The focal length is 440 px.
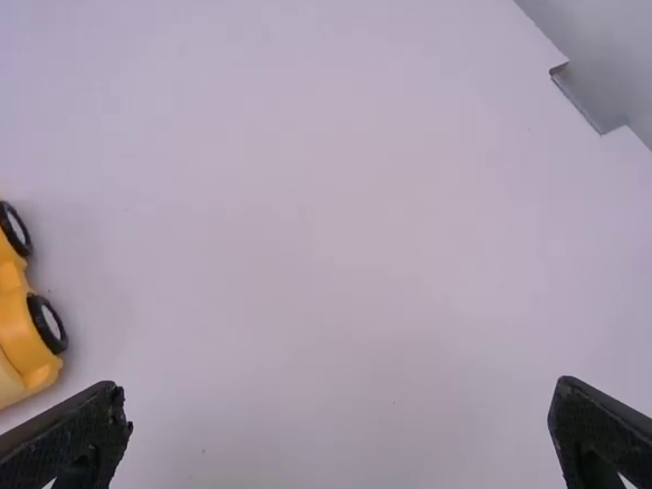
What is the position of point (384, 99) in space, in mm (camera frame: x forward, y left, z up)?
(284, -38, 94)

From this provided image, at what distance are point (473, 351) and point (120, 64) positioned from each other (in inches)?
10.09

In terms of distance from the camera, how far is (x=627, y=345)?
244 mm

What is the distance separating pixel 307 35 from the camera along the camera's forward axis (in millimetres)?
294

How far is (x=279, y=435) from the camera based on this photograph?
19.3 cm

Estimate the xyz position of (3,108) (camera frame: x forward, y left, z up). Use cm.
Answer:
(23.1, 16.9, 7.1)

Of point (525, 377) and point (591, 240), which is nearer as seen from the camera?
point (525, 377)

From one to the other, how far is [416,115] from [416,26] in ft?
0.28

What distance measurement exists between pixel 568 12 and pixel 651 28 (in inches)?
2.55

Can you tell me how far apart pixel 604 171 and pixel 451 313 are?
0.547 ft

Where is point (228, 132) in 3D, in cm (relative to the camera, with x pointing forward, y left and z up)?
(25.1, 5.6, 6.4)

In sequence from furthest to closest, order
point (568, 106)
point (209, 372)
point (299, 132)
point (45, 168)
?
point (568, 106), point (299, 132), point (45, 168), point (209, 372)

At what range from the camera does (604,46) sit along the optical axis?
0.34m

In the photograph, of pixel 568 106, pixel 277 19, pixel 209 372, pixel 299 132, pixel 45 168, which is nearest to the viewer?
pixel 209 372

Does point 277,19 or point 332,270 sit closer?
point 332,270

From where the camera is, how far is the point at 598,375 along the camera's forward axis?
0.766 ft

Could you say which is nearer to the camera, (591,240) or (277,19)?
(591,240)

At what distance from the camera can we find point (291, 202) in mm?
241

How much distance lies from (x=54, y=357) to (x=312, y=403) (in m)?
0.11

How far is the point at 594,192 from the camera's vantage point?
0.943ft

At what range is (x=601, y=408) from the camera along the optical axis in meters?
0.08

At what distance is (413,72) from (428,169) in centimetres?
7.9

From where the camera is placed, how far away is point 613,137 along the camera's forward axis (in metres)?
0.31
